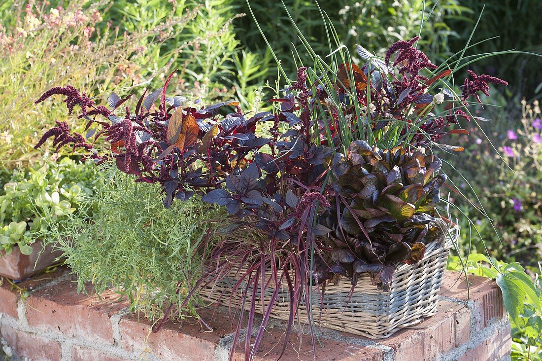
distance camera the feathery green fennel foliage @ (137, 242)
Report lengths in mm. 1727 millimetres
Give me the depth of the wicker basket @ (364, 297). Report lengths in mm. 1700 millimetres
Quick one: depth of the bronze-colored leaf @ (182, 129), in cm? 163.5 centimetres
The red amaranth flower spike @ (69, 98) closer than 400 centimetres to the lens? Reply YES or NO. YES
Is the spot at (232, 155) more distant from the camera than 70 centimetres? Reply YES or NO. YES
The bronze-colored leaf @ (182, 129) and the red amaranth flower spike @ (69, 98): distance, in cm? 23.2 centimetres
